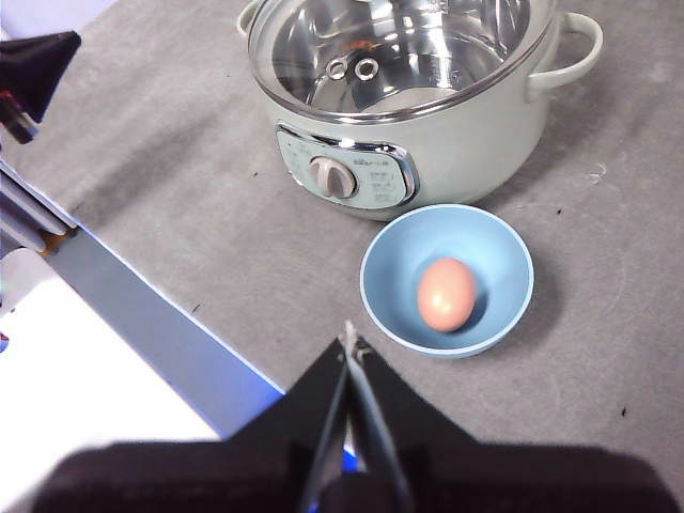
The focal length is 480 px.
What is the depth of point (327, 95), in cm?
45.6
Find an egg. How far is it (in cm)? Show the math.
Position in the image: (448, 294)
Opposite edges: (446, 258), (446, 331)
Span in the image = 331 - 258 = 73 px
Actual span ≈ 5.6 cm
Depth = focal length * actual span / span in the image = 480 * 5.6 / 73 = 36.8 cm
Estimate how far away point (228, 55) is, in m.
0.635
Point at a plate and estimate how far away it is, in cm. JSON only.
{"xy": [391, 306], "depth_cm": 37.4}
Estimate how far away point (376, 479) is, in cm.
7.3
